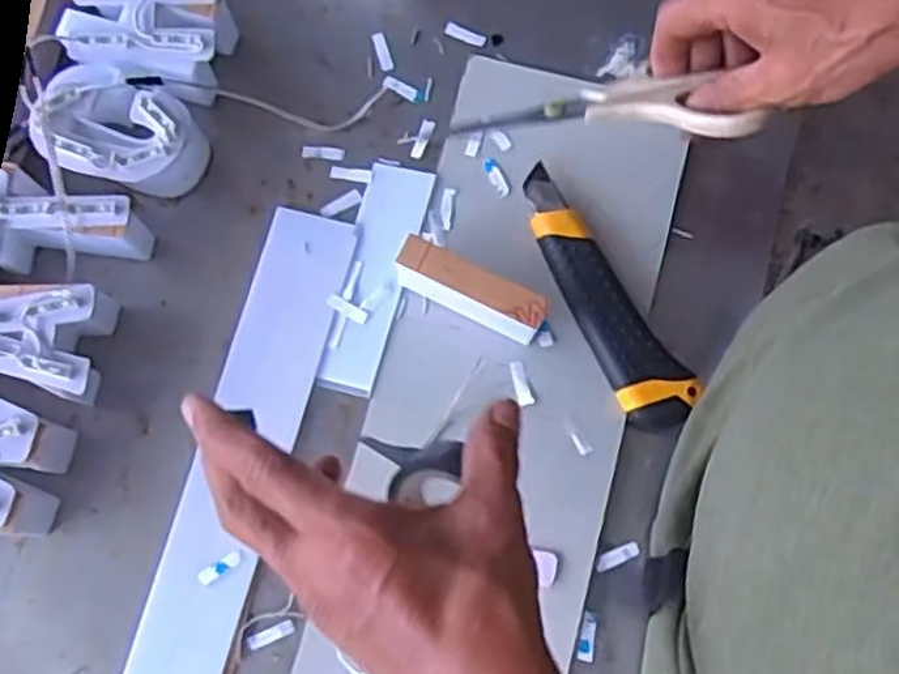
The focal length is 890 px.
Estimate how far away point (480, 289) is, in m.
0.477
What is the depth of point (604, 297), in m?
0.488
